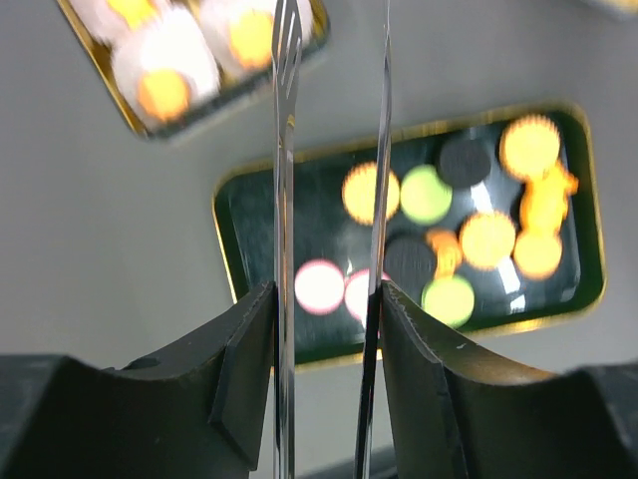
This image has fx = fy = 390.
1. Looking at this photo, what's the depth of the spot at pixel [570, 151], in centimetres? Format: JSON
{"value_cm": 32.7}
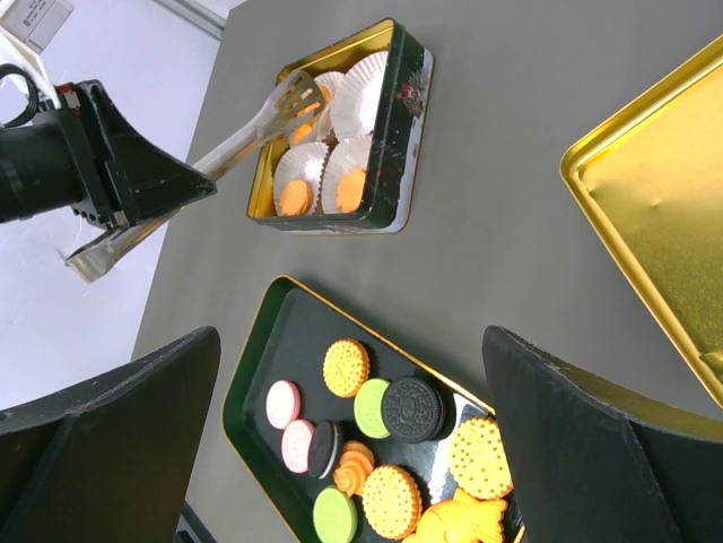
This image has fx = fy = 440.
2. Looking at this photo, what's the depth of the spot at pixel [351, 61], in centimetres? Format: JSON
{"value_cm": 42.8}
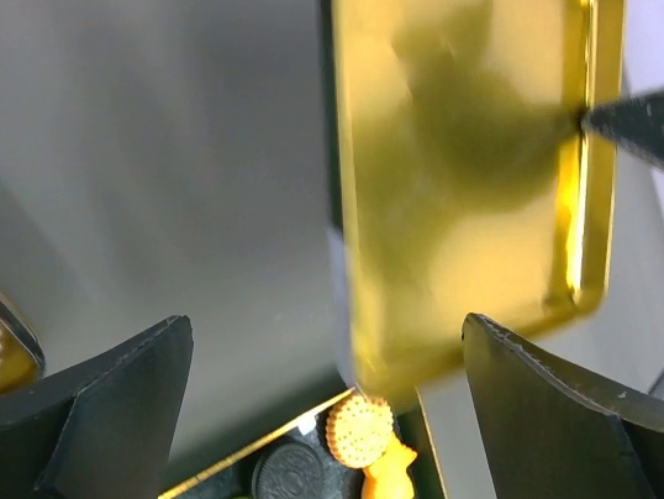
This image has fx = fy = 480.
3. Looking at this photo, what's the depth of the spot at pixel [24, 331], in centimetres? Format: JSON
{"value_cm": 19.6}
